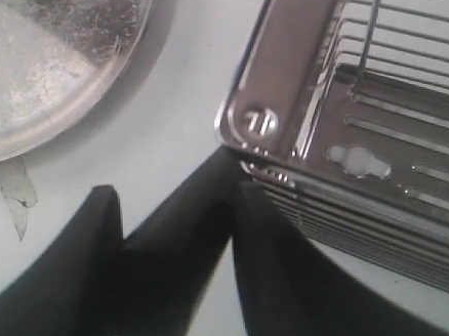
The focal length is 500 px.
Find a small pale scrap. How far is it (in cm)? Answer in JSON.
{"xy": [13, 179], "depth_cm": 31.8}
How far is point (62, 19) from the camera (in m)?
0.34
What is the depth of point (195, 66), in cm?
31.3
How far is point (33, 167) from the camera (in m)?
0.32
